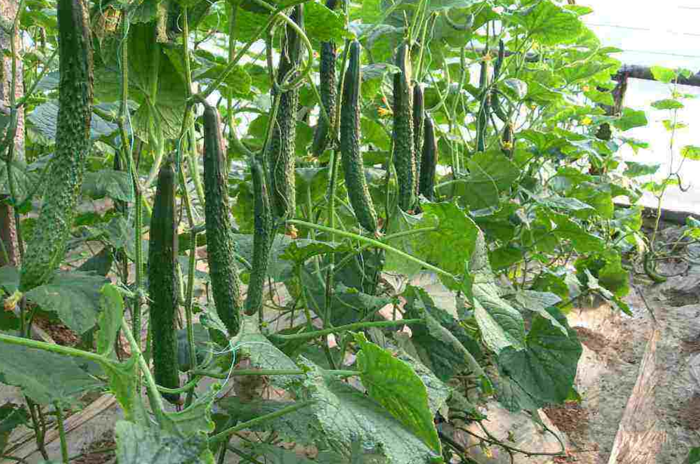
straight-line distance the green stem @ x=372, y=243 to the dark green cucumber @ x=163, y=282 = 0.9 feet
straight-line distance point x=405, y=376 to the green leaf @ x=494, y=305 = 1.1 feet
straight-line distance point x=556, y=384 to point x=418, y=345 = 0.7 feet
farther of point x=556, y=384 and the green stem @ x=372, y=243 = Point x=556, y=384
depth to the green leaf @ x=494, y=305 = 4.5 feet
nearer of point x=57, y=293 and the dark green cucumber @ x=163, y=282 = The dark green cucumber @ x=163, y=282
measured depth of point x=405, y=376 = 3.5 feet
